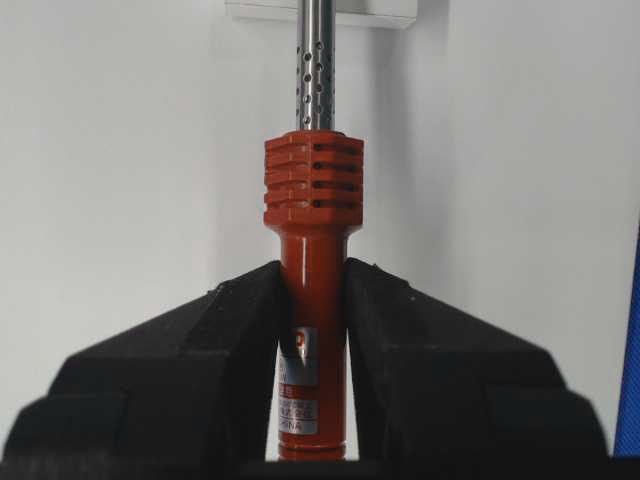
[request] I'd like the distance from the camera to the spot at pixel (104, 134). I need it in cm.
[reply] ~20.8 centimeters
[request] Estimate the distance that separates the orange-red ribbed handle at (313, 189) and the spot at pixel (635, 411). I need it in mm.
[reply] ~163 millimeters
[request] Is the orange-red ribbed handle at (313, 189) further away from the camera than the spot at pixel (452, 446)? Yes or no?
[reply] yes
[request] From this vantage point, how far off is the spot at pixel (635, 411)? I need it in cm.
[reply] ~23.7 centimeters
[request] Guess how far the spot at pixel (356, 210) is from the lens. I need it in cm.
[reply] ~15.5 centimeters
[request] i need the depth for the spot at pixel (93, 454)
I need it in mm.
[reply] ~67 millimeters
